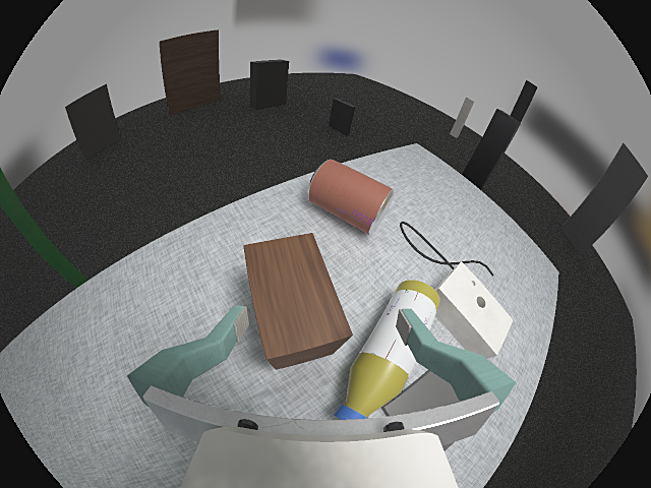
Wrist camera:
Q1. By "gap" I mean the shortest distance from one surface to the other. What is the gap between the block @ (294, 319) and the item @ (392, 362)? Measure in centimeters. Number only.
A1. 2.0

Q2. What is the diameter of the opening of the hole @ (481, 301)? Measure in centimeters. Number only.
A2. 1.7

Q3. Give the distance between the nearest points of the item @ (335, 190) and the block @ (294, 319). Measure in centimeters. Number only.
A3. 9.5

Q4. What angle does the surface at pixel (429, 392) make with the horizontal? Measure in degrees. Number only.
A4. 0

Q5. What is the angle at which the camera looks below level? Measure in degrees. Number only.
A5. 52

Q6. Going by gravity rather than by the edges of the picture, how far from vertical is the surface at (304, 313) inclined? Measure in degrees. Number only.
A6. 90

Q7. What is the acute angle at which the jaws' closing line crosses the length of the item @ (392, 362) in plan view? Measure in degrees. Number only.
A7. 56

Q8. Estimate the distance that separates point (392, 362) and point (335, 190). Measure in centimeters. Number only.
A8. 21.7

